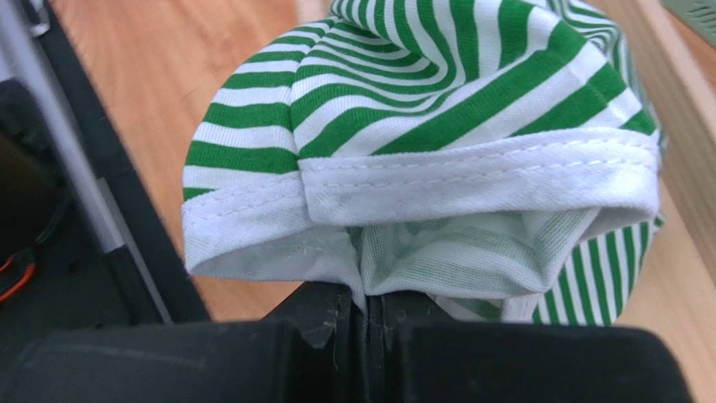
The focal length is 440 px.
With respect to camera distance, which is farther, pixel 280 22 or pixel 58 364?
pixel 280 22

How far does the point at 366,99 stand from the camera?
0.086 metres

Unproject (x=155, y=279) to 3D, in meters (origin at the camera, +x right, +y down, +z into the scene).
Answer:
(-0.116, 0.045, 0.255)

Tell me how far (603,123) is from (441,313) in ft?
0.148

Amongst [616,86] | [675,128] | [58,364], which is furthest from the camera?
[675,128]

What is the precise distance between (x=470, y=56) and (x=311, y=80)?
0.032 meters

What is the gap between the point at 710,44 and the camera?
0.341 m

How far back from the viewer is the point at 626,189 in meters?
0.071

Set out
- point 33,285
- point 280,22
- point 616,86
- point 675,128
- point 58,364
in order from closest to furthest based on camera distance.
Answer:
point 58,364
point 616,86
point 33,285
point 675,128
point 280,22

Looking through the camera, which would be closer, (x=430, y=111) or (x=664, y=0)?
(x=430, y=111)

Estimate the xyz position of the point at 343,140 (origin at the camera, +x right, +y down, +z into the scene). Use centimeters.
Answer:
(-0.3, -1.1, 8.2)

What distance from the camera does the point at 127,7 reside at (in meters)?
0.344

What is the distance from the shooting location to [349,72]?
0.306ft

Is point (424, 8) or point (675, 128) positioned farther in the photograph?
point (675, 128)

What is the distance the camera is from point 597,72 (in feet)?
0.246

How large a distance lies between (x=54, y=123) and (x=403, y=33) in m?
0.288

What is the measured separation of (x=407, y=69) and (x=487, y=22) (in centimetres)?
1.9

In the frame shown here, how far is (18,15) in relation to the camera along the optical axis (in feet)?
1.109

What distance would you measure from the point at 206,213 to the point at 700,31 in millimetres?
419

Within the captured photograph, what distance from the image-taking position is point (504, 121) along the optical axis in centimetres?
7.6

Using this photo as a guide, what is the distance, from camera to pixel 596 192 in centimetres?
7.1

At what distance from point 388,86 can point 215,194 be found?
4.1 cm

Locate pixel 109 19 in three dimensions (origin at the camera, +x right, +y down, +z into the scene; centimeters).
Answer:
(-18.9, -13.9, 33.9)
